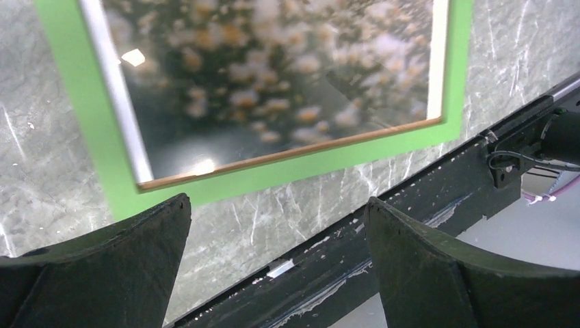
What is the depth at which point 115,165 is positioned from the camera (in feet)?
0.727

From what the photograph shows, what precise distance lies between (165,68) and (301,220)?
18.4cm

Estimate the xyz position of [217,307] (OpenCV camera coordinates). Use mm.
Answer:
(-71, 142, 293)

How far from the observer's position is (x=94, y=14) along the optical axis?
190 millimetres

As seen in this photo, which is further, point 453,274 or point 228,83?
point 228,83

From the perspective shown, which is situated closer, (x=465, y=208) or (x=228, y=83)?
(x=228, y=83)

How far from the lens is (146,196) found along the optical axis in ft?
0.773

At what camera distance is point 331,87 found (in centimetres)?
25.3

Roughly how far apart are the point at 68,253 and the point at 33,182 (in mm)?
182

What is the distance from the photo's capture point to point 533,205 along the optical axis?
1.439 ft

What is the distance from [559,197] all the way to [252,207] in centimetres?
49.3

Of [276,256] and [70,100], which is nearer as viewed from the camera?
[70,100]

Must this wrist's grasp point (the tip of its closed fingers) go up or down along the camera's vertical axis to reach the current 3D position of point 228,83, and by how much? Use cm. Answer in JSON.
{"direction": "up", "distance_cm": 8.0}

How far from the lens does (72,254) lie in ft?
0.238

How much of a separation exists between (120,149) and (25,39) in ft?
0.279

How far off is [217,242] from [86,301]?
0.203 m

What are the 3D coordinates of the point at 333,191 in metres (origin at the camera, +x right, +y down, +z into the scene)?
(0.045, 0.026, 0.302)

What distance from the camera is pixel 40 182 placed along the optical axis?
0.207 meters

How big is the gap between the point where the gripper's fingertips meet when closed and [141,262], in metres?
0.068

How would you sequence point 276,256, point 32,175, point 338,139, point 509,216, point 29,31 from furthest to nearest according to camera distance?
point 509,216, point 276,256, point 338,139, point 32,175, point 29,31

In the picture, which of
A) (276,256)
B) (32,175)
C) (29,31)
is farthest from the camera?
(276,256)

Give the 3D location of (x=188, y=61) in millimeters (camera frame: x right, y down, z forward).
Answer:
(-74, -77, 215)

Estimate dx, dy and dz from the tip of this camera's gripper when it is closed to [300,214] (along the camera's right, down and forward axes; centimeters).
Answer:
(1.7, 3.1, 14.7)

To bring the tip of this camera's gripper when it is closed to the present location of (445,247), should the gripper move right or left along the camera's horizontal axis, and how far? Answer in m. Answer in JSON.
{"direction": "right", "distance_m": 0.051}

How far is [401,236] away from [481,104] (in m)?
0.319

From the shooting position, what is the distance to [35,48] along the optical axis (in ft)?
0.606

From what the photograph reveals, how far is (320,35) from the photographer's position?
0.773 feet
